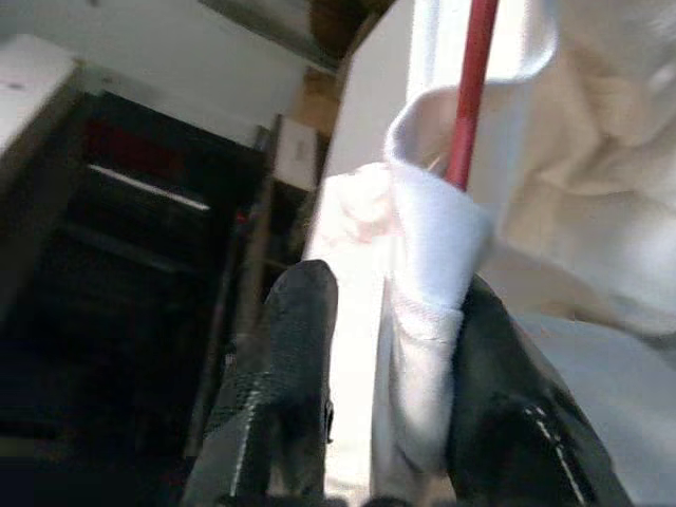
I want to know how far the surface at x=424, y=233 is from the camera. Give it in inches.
2.5
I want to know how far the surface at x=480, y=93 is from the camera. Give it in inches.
2.7
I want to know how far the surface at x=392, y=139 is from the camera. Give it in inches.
2.7
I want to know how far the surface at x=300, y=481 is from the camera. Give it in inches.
2.4
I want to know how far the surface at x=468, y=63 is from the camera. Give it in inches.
2.7
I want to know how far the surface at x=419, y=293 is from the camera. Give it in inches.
2.5
